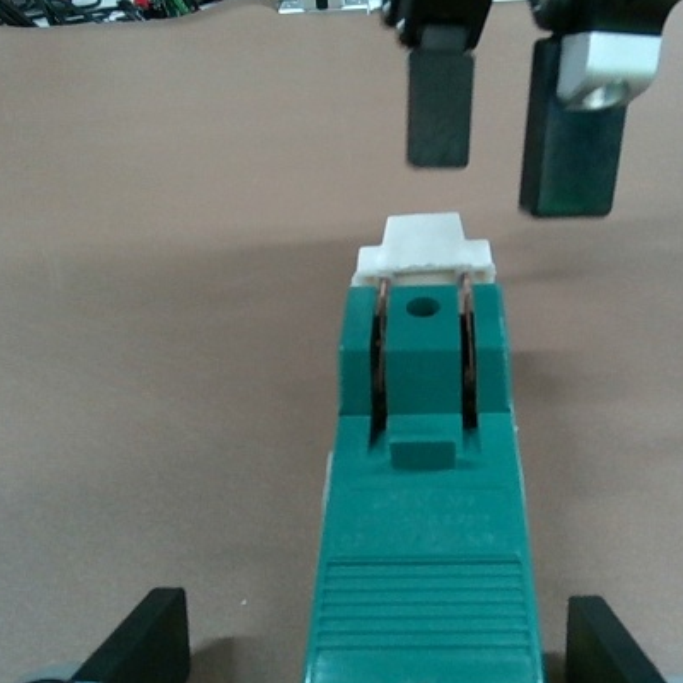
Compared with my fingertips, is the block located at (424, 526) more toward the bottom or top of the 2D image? top
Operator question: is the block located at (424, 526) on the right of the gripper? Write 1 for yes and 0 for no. 1
